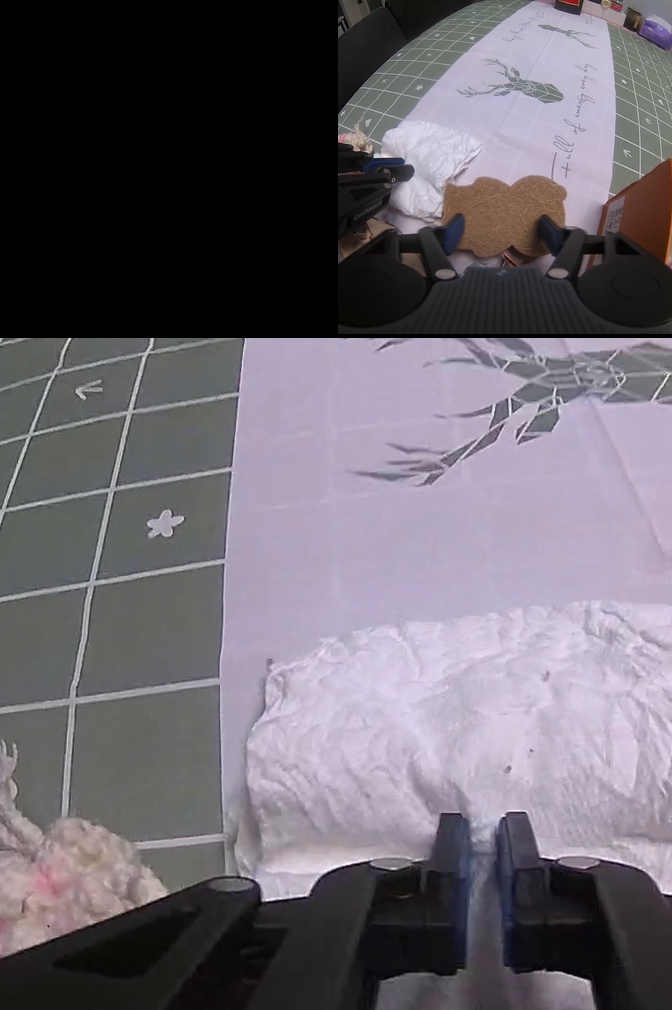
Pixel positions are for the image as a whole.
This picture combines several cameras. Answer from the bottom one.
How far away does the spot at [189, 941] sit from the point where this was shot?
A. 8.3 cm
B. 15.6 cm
A

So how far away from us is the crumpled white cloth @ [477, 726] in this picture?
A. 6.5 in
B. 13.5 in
A

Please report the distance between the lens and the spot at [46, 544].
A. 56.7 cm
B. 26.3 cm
B

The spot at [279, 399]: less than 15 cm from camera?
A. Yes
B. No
B

